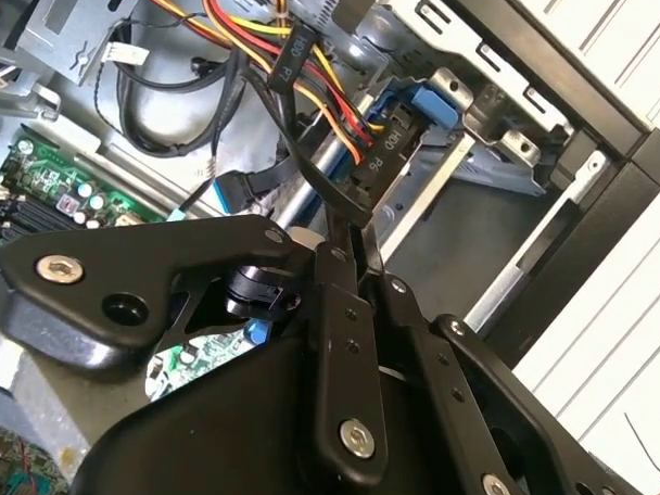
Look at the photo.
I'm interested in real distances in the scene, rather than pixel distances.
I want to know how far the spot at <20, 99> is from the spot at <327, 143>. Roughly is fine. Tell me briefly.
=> Roughly 20 centimeters.
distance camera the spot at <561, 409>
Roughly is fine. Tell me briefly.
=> About 40 centimeters from the camera.
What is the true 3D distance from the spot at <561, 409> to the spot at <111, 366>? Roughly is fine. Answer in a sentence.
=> It comes to 44 centimeters.
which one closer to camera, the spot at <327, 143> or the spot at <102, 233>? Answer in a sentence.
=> The spot at <102, 233> is closest.
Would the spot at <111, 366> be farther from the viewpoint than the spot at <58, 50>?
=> No.
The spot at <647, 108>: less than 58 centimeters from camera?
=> Yes.
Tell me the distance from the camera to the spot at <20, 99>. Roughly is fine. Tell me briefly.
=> Somewhere near 24 centimeters.
